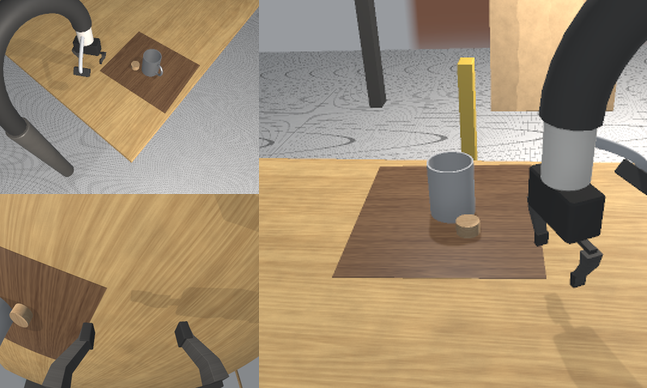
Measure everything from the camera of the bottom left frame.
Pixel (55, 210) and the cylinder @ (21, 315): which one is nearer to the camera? Pixel (55, 210).
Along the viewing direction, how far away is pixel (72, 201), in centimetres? 10.4 cm.
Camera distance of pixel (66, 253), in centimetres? 13.9 cm.
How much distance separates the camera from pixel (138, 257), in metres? 0.144 m.
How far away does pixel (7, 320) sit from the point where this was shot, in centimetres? 18.3 cm.
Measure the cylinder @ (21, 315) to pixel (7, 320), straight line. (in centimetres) 4.8 cm.
